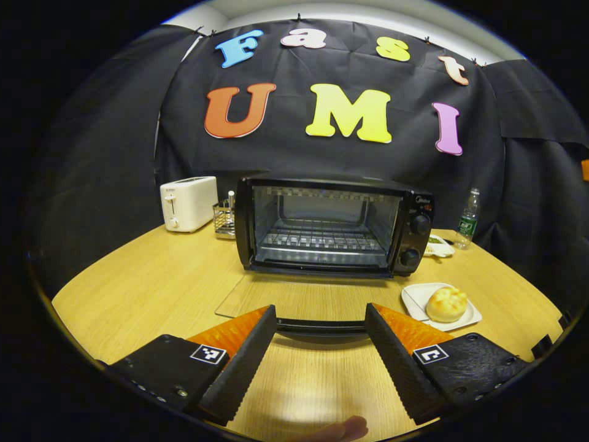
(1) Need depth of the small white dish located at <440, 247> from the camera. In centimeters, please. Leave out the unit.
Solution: 39.9
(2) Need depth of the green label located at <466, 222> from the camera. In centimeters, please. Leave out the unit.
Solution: 39.0
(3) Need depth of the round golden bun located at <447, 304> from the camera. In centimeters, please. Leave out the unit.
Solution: 18.6
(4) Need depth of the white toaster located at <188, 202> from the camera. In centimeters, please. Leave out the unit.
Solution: 47.1
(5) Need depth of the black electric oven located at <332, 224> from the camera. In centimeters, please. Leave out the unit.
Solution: 48.1
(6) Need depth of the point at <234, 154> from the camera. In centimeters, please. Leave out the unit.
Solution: 67.7
